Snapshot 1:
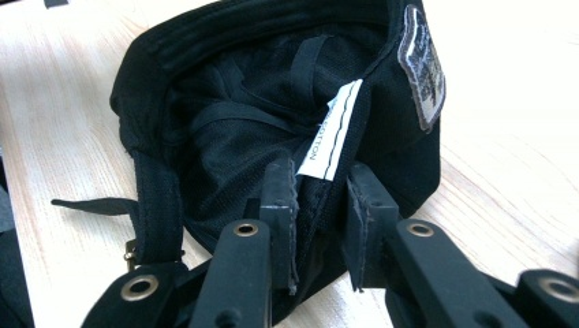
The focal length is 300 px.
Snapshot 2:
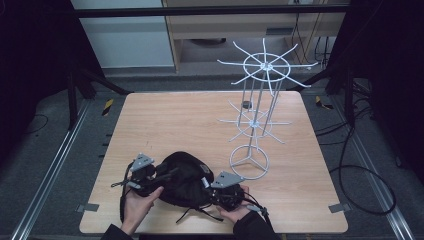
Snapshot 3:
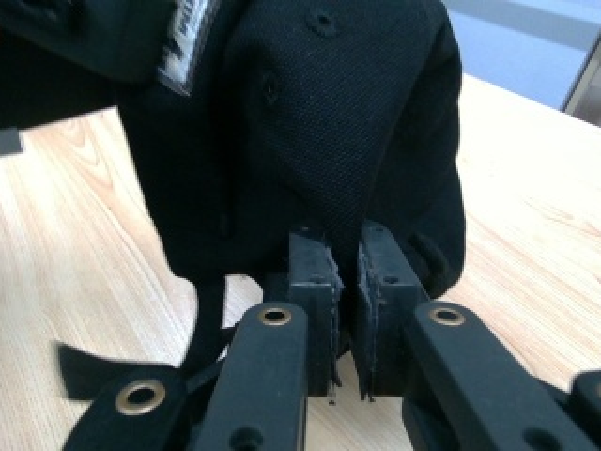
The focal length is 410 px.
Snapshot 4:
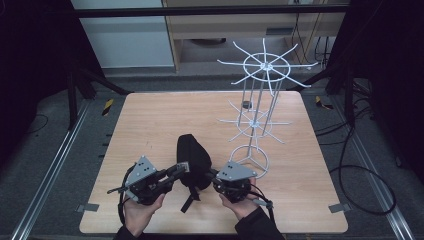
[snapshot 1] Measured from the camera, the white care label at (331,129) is 9.1 cm away.
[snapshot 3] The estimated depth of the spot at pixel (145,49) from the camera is 10.8 cm.
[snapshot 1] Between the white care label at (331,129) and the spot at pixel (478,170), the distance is 12.5 cm.
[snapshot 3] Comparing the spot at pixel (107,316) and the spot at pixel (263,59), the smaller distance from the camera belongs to the spot at pixel (263,59).
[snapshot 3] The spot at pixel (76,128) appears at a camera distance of 39.5 cm.
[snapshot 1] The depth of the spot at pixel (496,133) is 18.7 cm.
